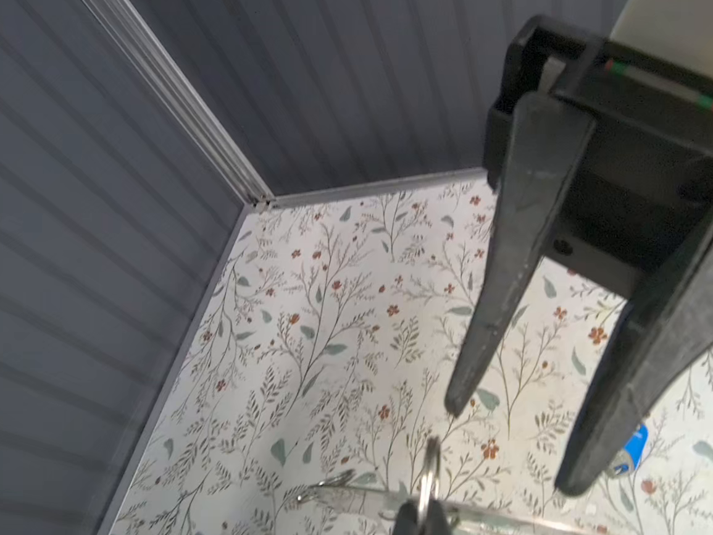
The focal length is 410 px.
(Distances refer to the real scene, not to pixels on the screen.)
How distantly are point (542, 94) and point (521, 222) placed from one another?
35 mm

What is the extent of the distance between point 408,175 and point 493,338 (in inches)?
26.43

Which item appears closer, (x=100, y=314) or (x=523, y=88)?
(x=523, y=88)

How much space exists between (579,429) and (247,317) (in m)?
0.598

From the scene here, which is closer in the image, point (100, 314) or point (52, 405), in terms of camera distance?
point (52, 405)

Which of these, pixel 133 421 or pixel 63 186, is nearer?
pixel 63 186

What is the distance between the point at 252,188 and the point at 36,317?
405mm

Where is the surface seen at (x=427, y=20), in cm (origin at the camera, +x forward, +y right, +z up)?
(53.8, 9.6, 29.4)

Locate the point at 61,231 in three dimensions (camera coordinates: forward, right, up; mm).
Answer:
(568, -349, 38)

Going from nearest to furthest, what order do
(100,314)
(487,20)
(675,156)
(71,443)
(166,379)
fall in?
(675,156) < (487,20) < (71,443) < (100,314) < (166,379)

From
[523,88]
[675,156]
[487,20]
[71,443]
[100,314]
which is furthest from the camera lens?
[100,314]

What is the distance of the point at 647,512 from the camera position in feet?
1.030

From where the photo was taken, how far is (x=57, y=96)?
0.579m

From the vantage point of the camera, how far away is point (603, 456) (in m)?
0.085

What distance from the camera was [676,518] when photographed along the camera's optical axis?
0.303 meters

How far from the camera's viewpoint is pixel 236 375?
59.7 centimetres

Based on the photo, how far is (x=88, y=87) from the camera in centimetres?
61.4

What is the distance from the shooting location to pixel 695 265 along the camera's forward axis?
8.5 centimetres

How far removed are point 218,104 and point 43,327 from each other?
15.58 inches

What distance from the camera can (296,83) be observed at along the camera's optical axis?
664 millimetres

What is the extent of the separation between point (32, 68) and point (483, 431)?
643 millimetres

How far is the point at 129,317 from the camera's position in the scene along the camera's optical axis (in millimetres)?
637

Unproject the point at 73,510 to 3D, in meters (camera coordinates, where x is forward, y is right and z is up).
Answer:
(0.552, -0.337, -0.277)
